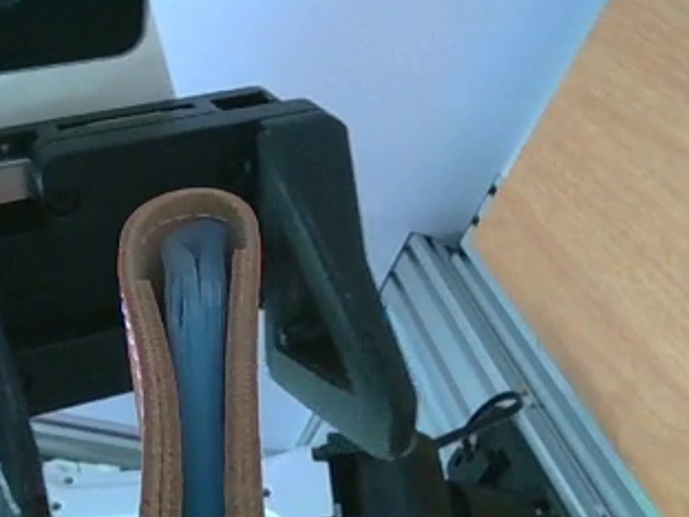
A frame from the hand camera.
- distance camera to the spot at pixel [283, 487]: 49 cm
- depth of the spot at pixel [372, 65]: 70 cm
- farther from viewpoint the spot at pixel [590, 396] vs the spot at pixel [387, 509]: the spot at pixel [590, 396]
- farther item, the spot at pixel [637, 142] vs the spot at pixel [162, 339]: the spot at pixel [637, 142]
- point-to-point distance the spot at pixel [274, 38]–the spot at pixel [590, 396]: 34 cm
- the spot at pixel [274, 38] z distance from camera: 67 cm
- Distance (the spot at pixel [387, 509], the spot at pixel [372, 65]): 36 cm
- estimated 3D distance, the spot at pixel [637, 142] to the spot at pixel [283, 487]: 31 cm
